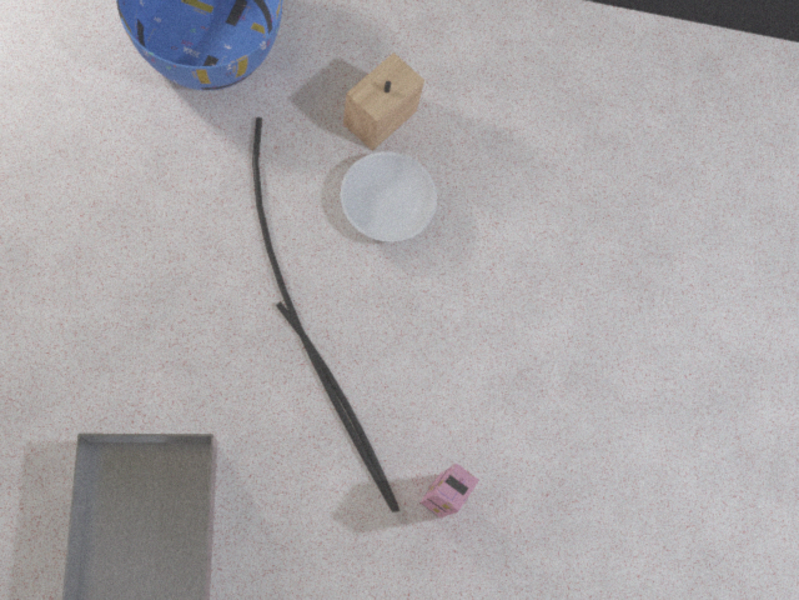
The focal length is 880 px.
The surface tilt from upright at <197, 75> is 7°.
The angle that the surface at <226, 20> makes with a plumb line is 90°.
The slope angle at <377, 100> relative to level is 0°.
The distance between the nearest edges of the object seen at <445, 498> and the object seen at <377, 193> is 22.1 cm.
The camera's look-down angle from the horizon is 72°.
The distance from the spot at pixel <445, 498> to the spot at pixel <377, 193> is 31.8 cm.
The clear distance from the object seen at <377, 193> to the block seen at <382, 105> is 1.2 cm.
